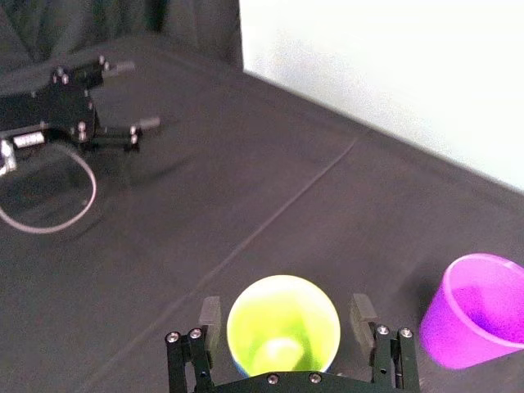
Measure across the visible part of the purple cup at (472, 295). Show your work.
Physical size ≈ 8.3 cm
Endpoints: (472, 254), (472, 366)
Size in the image = 366 - 254 = 112 px
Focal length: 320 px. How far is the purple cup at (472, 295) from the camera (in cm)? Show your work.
Distance from the camera = focal length × physical size / size in the image = 320 × 8.3 / 112 = 23.7 cm
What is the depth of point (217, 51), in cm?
76.5
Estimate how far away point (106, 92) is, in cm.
54.6
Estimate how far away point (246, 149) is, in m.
0.439
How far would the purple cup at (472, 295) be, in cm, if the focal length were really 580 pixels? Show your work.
Distance from the camera = focal length × physical size / size in the image = 580 × 8.3 / 112 = 43.0 cm
